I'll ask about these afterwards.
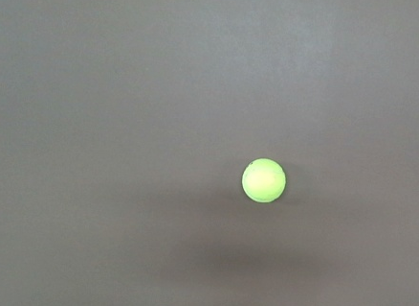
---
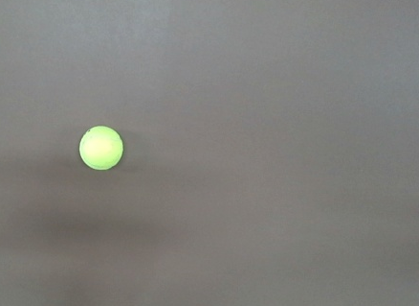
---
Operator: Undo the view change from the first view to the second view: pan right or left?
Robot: left
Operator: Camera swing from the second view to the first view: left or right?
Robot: left
